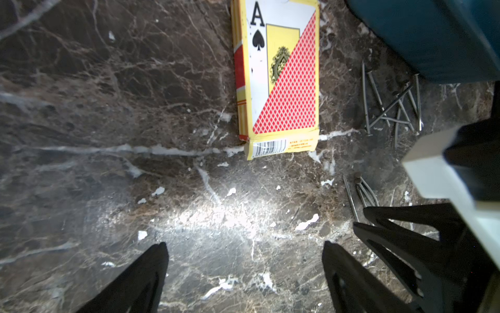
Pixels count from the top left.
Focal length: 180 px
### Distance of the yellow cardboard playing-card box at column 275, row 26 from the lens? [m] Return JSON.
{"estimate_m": 0.120}

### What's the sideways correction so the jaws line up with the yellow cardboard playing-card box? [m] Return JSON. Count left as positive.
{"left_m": -0.020}

